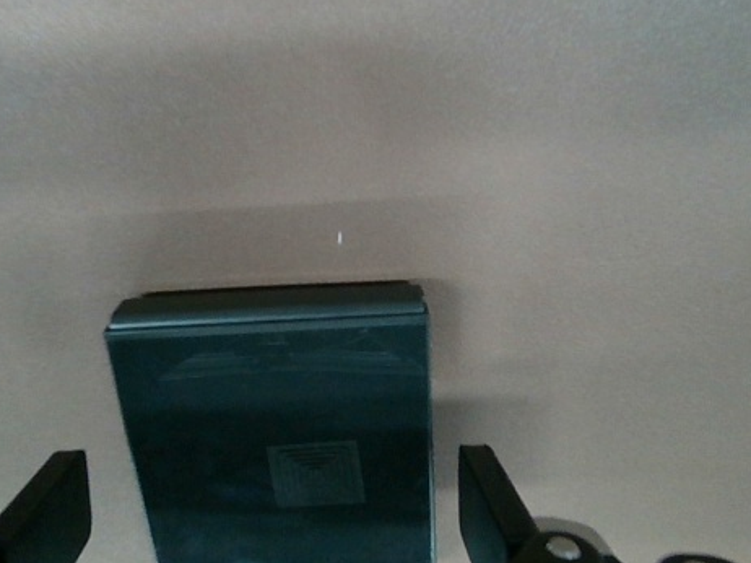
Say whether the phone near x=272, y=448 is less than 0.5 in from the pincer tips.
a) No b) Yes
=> a)
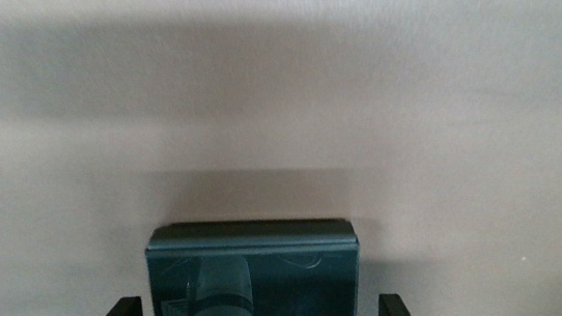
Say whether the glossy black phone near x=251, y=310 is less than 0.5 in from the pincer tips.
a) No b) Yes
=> a)
